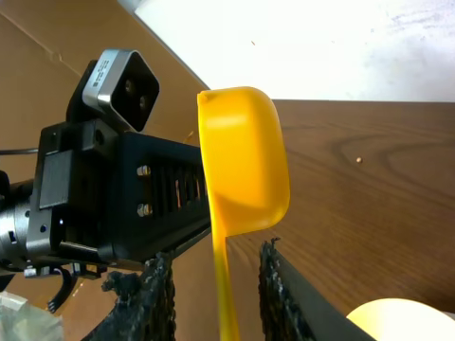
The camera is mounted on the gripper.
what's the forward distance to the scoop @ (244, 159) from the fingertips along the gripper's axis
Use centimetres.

2.8 centimetres

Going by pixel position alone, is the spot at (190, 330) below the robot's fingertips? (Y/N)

Y

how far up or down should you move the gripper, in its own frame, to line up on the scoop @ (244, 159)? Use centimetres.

2.9 centimetres up

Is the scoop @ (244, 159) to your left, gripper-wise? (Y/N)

N

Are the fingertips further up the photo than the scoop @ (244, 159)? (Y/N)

N

